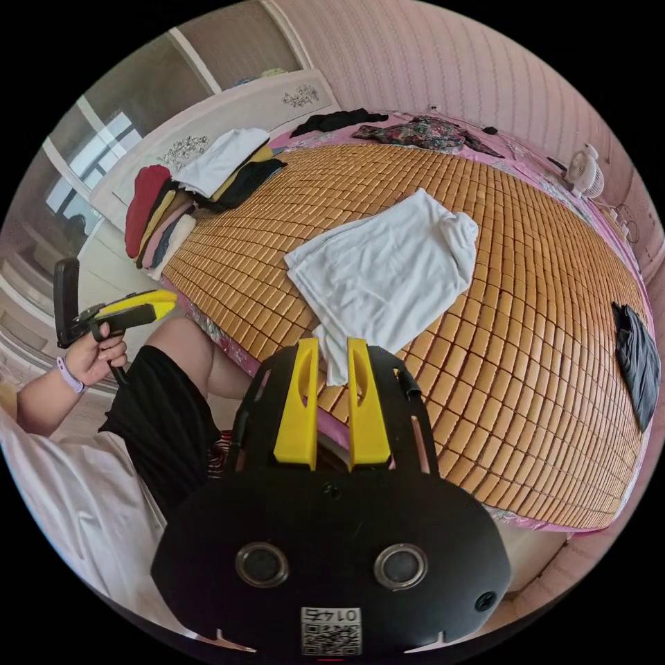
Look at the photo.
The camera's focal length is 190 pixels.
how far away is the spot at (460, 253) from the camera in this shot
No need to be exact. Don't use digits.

twenty-six centimetres

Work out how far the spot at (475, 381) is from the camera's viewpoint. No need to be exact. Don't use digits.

twenty-one centimetres

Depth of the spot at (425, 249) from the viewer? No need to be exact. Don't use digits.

twenty-nine centimetres

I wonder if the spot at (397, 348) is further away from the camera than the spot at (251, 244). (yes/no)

no

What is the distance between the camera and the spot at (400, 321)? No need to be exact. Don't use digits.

twenty-six centimetres

